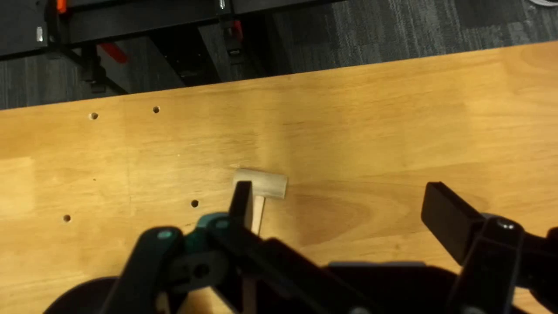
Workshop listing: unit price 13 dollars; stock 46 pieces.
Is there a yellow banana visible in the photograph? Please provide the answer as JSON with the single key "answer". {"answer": "no"}
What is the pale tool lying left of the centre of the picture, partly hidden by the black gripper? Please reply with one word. Mallet
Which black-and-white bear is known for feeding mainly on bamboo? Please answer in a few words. The giant panda
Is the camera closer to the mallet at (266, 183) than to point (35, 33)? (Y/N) Y
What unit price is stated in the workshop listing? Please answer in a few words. 13 dollars
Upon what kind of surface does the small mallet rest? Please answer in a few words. On a wooden tabletop
